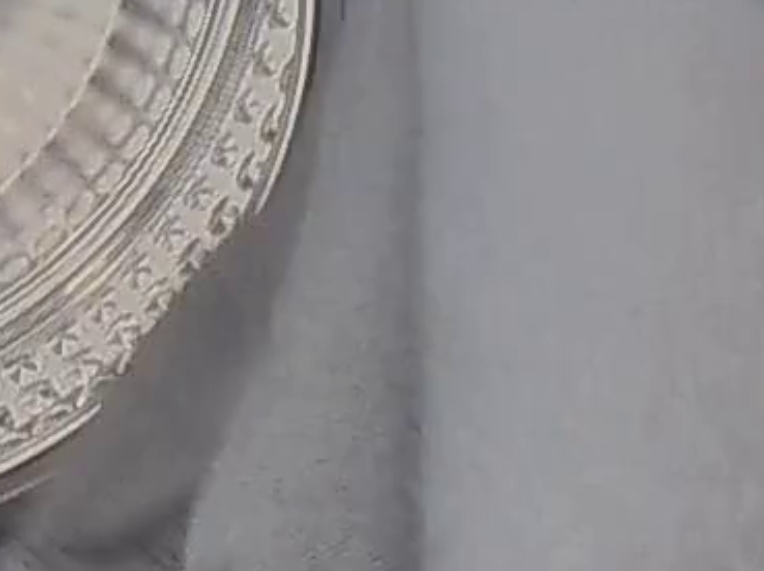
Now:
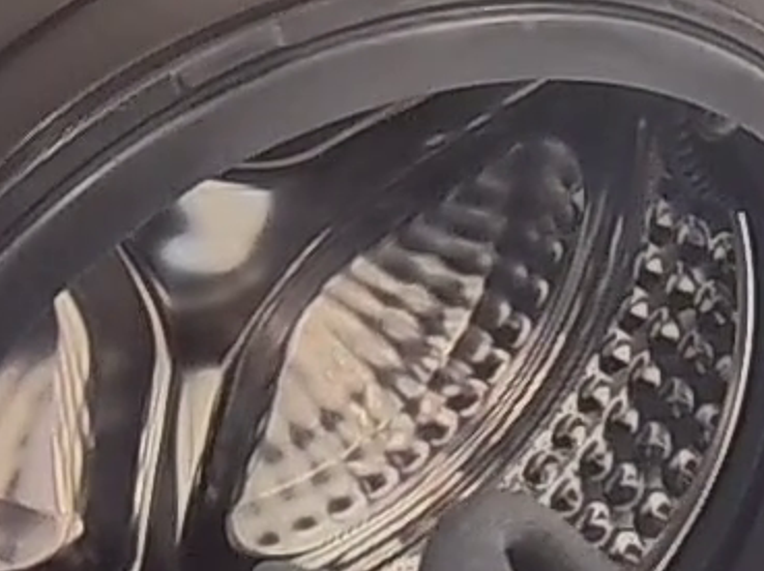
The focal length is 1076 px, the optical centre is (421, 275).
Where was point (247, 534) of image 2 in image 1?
out of view
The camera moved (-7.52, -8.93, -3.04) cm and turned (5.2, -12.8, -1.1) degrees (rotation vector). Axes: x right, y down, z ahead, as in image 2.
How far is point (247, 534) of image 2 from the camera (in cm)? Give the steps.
Match in image 1: out of view, so can't triangulate
Estimated depth ≈ 61.3 cm
